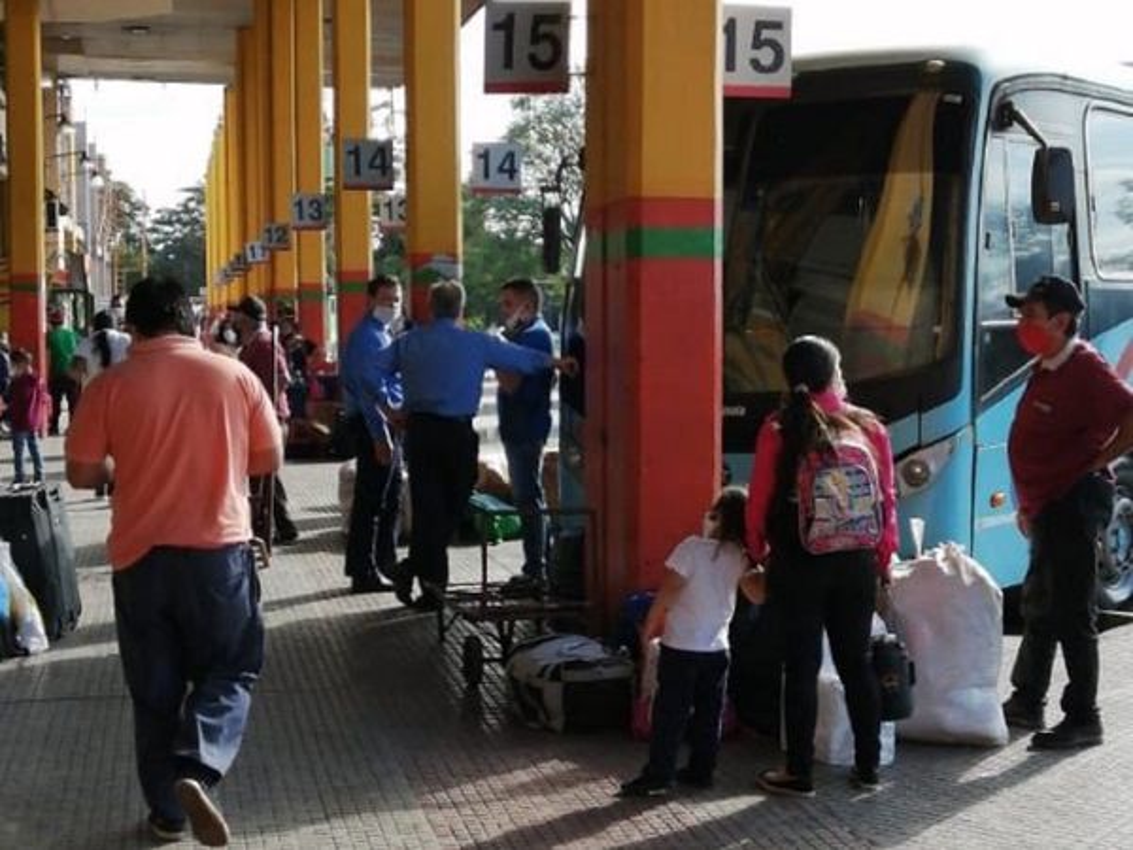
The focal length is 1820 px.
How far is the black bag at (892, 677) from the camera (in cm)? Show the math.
Endpoints: (887, 634), (903, 720)
Actual span ~ 34.0 cm
Span in the image = sqrt((903 - 887)**2 + (720 - 634)**2) = 87 px
Distance from the camera = focal length * actual span / span in the image = 1820 * 34.0 / 87 = 711.3 cm
